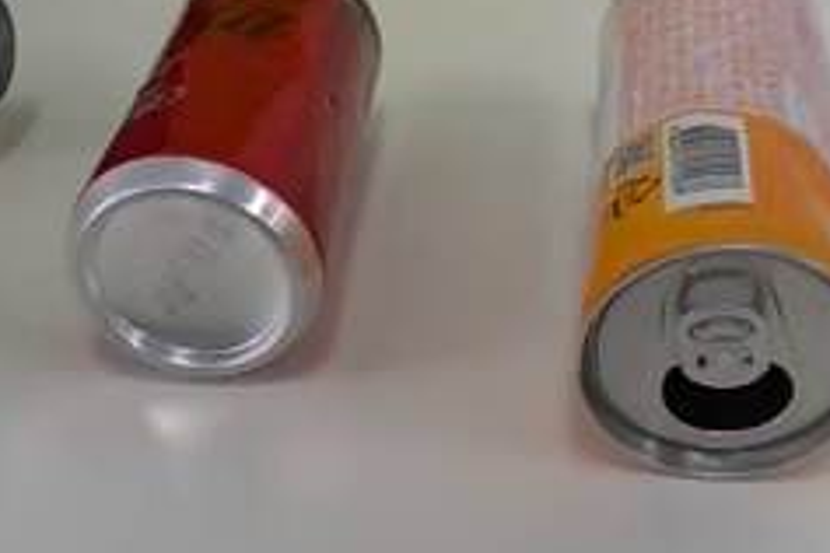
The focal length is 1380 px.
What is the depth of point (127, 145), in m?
0.266
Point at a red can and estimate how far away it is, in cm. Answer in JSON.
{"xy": [215, 218], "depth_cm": 25.9}
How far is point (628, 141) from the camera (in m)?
0.264
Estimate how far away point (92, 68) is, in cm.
40.5
